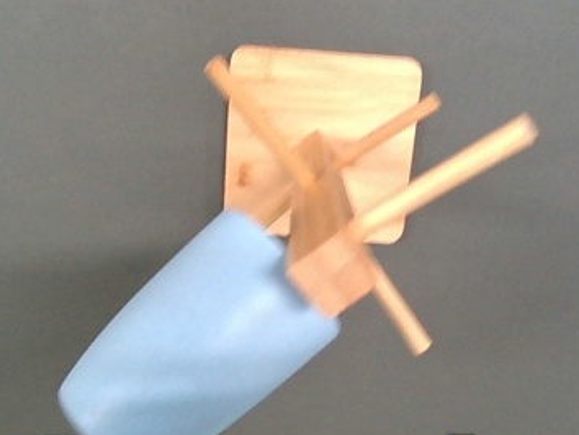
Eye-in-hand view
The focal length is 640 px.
Need to know the nearer one: the wooden rack at (x=326, y=175) or the cup at (x=201, y=345). Answer in a sentence.
=> Looking at the wooden rack at (x=326, y=175) and the cup at (x=201, y=345), the camera sits closer to the cup.
Depth-wise, the spot at pixel (x=381, y=116) or the spot at pixel (x=331, y=210): which comes first? Answer in a sentence.
=> Of the spot at pixel (x=381, y=116) and the spot at pixel (x=331, y=210), the lower depth value goes to the spot at pixel (x=331, y=210).
Give the depth of the spot at pixel (x=493, y=185) relative to the camera. Answer in a sentence.
=> The distance between the lens and the spot at pixel (x=493, y=185) is 57.6 cm.
Taking the spot at pixel (x=112, y=386) as the reference, how far behind it is the spot at pixel (x=95, y=278) in depth? Answer in a sentence.
=> Seen from the camera, the spot at pixel (x=95, y=278) lies further off than the spot at pixel (x=112, y=386) by about 35.0 cm.
Please tell me the depth of the spot at pixel (x=144, y=126) as seen from the camera. Answer in a sentence.
=> From the lens, the spot at pixel (x=144, y=126) is about 56.6 cm away.
What's the camera depth reading for the spot at pixel (x=237, y=64)? Answer in a sentence.
=> The camera sees the spot at pixel (x=237, y=64) at a depth of 54.3 cm.
